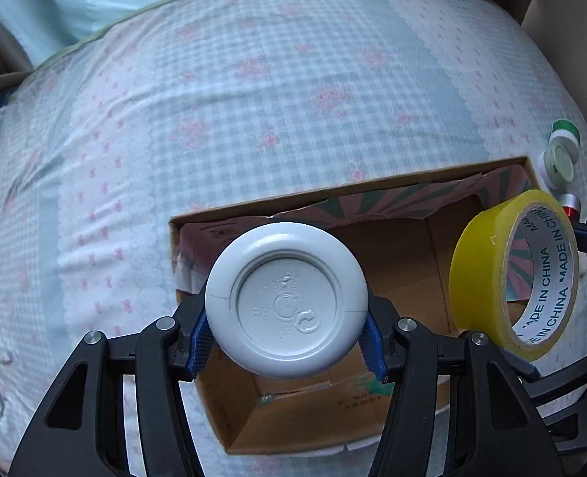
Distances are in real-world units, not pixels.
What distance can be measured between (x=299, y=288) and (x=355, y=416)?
0.469 ft

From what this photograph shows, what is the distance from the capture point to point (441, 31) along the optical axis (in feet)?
0.974

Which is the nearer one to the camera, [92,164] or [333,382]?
[333,382]

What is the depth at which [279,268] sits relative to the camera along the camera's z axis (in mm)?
84

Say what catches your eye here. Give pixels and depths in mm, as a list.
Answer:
- white plastic bottle (286, 299): 84 mm
- open cardboard box (393, 271): 244 mm

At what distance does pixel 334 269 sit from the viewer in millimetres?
83

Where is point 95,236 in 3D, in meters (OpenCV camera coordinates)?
(-0.244, 0.005, 0.255)

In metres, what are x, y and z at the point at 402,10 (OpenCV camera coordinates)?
(0.205, -0.402, 0.304)

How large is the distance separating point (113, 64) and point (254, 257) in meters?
0.477

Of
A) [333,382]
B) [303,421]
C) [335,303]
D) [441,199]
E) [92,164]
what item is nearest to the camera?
[335,303]

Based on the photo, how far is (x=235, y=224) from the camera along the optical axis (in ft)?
0.580

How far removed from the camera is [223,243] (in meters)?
0.216

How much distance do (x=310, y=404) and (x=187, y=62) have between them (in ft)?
1.439

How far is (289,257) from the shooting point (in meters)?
0.084

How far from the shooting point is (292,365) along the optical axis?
3.11 inches

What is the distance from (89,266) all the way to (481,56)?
2.300 feet

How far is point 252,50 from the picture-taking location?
0.288 meters

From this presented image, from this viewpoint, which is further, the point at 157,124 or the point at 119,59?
the point at 119,59
